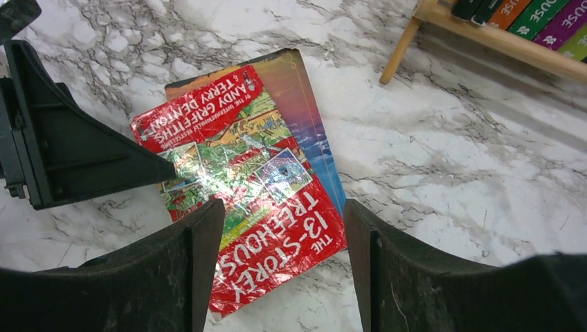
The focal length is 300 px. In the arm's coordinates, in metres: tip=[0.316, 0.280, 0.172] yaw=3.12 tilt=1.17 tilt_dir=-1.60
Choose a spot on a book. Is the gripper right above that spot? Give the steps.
Book: pixel (217, 129)
Spot straight below the gripper: (286, 228)
Error right in the picture ≈ -0.065 m
Error up in the picture ≈ 0.091 m
Picture right, in the arm's axes = (cos(yaw), sin(yaw)) = (cos(3.12), sin(3.12)) = (-1.000, 0.022)
Picture up, in the arm's axes = (-sin(yaw), cos(yaw)) = (-0.022, -1.000)
Move = error right * picture right + error up * picture up = -0.065 * (-1.000, 0.022) + 0.091 * (-0.022, -1.000) = (0.063, -0.092) m
Goal = tip + move = (0.316, 0.280) + (0.063, -0.092) = (0.379, 0.188) m
Length of the move = sqrt(0.063^2 + (-0.092)^2) = 0.112 m
Lined up (within 0.02 m)? 0.112 >= 0.02, so no
